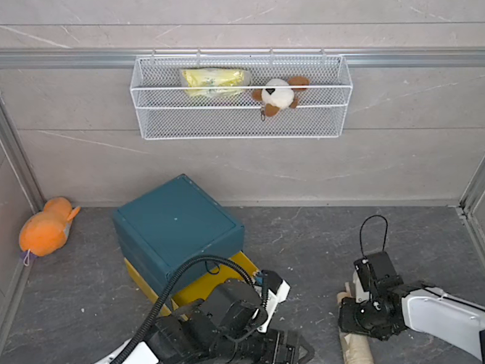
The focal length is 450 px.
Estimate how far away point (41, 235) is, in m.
1.077
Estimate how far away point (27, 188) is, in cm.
118.7
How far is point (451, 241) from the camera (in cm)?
115.6
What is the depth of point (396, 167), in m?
1.185
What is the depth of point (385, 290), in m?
0.725
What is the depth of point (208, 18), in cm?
88.6
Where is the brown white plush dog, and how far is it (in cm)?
(275, 95), 87.0 cm
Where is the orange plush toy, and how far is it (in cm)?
(43, 234), 107.6 cm
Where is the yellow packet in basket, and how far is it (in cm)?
(211, 84), 85.3 cm
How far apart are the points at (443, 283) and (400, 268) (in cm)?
10.7
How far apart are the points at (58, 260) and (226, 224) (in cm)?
48.4
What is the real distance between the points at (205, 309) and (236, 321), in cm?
4.2
